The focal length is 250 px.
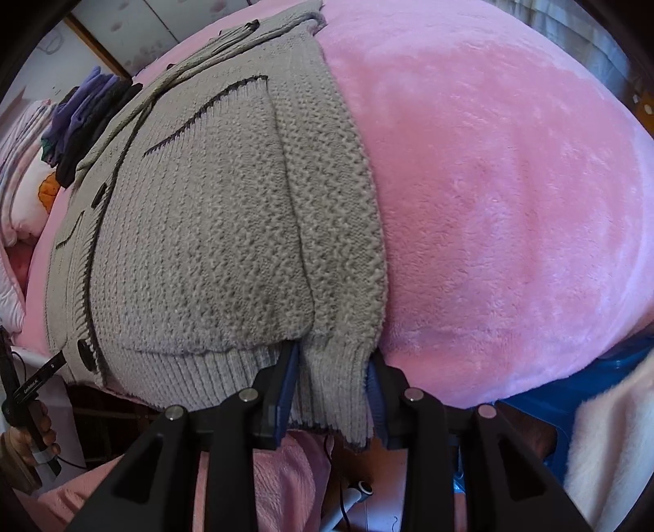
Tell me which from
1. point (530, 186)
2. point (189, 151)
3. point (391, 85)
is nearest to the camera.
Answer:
point (530, 186)

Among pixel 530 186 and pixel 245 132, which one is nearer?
pixel 530 186

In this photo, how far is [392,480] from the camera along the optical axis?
464 mm

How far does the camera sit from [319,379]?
0.103 meters

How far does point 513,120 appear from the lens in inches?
3.06

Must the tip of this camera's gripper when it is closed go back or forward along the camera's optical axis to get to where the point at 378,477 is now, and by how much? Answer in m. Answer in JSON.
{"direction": "forward", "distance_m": 0.344}

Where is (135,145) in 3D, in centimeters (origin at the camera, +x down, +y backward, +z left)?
(-13.6, -16.4, 19.1)

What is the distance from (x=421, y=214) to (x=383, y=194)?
0.018 metres

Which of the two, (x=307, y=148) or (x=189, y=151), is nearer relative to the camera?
(x=307, y=148)

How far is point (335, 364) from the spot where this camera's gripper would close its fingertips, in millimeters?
33

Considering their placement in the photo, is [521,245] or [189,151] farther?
[189,151]

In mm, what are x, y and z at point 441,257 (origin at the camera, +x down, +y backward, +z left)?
(-9, -91, -45)

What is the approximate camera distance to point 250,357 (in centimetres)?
10.5

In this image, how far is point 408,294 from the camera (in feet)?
0.313

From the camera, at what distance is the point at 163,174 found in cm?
12.5

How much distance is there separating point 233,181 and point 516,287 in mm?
133

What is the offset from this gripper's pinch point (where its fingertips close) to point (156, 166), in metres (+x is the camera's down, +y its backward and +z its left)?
(-0.118, -0.003, 0.122)

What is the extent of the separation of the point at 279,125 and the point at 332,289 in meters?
0.081

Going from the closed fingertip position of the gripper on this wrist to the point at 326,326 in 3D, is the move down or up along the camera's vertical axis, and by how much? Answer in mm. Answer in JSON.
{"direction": "up", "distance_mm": 19}

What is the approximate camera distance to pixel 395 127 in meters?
0.094

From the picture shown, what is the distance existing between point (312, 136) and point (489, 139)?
0.080 metres

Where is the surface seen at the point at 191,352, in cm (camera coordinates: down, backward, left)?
(3.5, -10.6, 6.7)

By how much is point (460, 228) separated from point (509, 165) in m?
0.040

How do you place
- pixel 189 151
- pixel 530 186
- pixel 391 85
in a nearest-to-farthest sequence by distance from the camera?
1. pixel 530 186
2. pixel 391 85
3. pixel 189 151

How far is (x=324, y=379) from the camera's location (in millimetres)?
101

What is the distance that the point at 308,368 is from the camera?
0.344 feet

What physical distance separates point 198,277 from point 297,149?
0.071 meters
